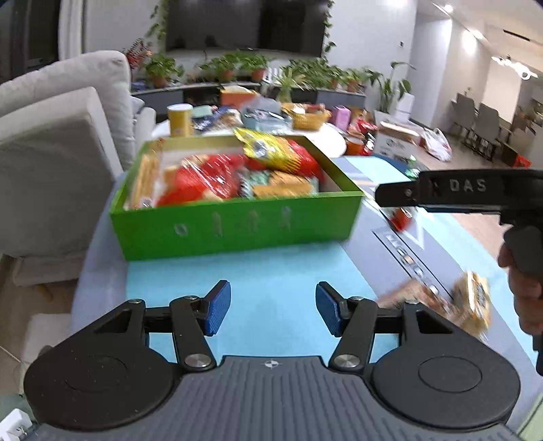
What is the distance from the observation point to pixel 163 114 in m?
1.942

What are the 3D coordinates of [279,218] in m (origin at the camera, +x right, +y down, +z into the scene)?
(0.009, -0.009, 0.268)

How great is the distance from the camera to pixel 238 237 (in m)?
0.270

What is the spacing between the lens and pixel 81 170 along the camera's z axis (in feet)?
1.194

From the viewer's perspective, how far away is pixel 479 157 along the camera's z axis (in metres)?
2.981

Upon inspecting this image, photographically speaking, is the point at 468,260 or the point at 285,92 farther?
the point at 285,92

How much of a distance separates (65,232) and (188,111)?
1.794 feet

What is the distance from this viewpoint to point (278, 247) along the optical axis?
295mm

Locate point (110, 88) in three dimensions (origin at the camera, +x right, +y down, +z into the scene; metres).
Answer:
(-0.305, -0.264, 0.359)

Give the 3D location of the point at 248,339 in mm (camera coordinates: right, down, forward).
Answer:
(-19, 95, 201)

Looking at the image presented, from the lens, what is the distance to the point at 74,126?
0.277 meters

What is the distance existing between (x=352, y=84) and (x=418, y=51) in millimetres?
1766

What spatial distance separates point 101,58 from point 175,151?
0.863 feet

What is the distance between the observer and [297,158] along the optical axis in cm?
33.2

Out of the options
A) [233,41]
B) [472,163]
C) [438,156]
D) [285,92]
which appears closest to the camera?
[285,92]

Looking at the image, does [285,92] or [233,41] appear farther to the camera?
[233,41]

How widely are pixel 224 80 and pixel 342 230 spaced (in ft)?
7.329

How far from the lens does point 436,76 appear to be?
9.338 ft

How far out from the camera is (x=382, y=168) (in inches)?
20.32

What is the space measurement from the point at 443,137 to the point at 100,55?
10.166ft

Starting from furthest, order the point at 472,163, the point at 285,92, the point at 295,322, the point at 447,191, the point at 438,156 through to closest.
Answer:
the point at 472,163 > the point at 438,156 > the point at 285,92 > the point at 295,322 > the point at 447,191

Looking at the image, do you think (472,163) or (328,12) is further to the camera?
(472,163)

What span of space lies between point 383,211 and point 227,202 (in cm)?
25.3
